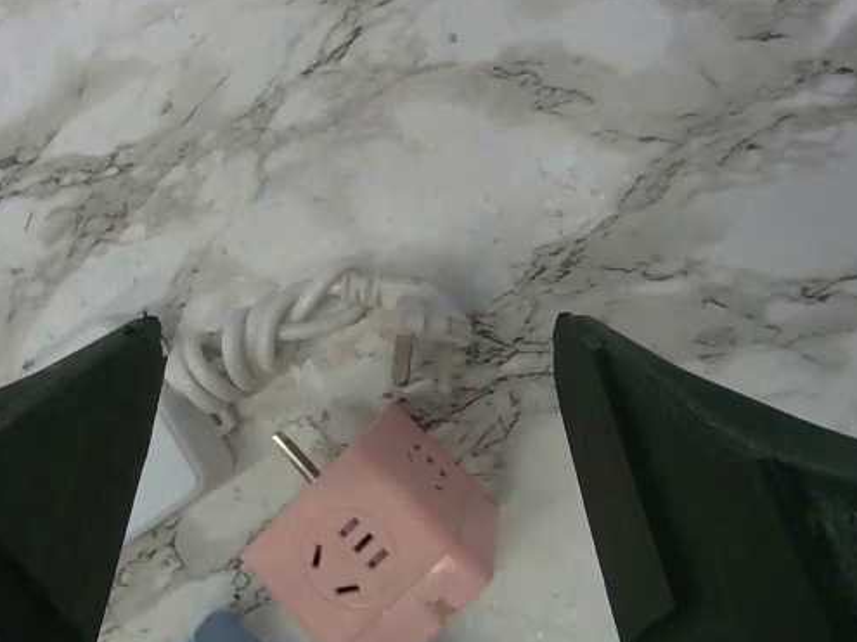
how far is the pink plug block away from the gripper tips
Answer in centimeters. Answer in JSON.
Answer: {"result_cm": 9}
